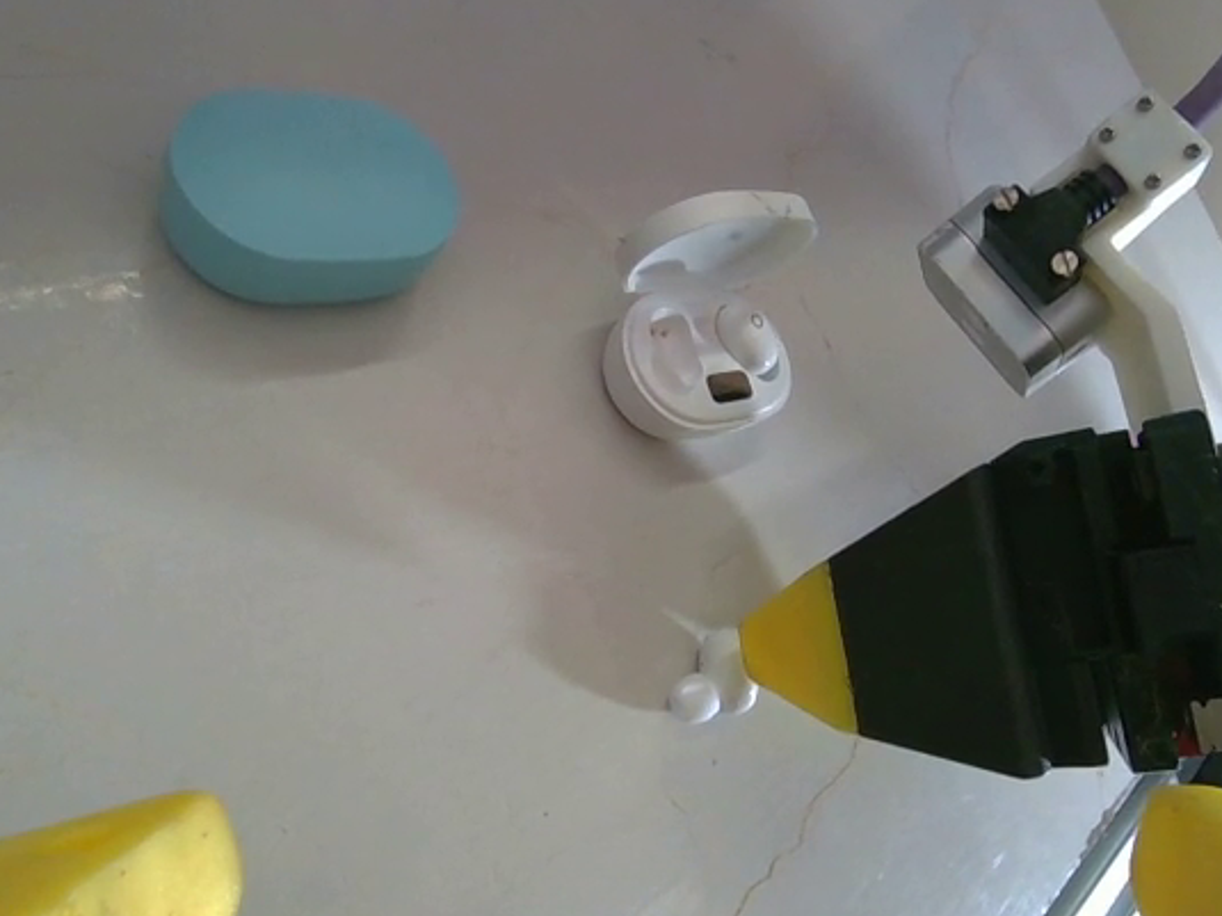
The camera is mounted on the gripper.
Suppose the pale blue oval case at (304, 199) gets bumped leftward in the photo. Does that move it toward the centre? no
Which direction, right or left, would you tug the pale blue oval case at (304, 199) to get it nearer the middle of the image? right
